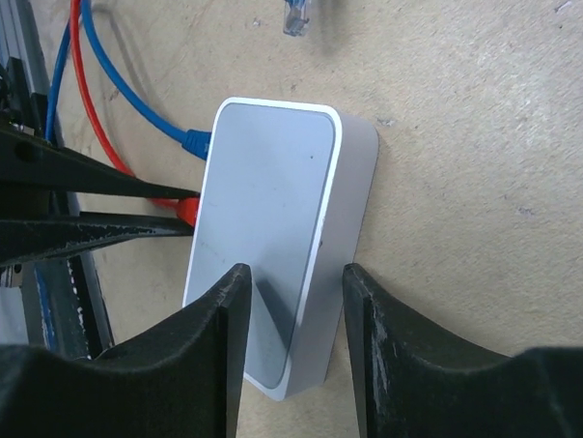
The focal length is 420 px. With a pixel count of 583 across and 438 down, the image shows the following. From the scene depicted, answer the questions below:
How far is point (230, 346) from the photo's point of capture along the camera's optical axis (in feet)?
0.352

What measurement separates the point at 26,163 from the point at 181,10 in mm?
133

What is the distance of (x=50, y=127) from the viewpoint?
0.381 m

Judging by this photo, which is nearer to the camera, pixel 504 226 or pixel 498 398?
pixel 498 398

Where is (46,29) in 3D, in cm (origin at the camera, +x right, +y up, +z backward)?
(-23.7, 18.4, -41.2)

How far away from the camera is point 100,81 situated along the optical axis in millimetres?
317

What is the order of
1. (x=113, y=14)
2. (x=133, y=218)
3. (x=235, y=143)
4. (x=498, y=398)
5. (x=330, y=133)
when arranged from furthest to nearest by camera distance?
(x=113, y=14) → (x=133, y=218) → (x=235, y=143) → (x=330, y=133) → (x=498, y=398)

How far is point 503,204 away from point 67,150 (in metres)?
0.185

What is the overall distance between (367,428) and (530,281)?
0.059 m

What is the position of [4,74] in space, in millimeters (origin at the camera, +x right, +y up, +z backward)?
(-298, 149, -441)

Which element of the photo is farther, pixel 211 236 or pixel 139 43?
pixel 139 43

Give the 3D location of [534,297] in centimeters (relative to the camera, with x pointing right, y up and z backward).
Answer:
(6.6, -2.1, -11.1)

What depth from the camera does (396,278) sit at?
0.141 meters

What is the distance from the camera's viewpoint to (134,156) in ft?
0.905

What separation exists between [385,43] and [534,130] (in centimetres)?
6.1

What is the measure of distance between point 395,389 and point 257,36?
6.75 inches

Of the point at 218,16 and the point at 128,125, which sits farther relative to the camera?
the point at 128,125

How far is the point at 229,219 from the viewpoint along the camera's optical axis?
16.8cm

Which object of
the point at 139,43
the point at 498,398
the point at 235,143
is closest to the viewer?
the point at 498,398

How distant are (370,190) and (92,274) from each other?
251 millimetres

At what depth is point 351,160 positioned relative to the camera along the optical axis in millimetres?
137

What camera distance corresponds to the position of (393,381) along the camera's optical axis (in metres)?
0.075

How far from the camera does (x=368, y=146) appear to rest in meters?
0.141
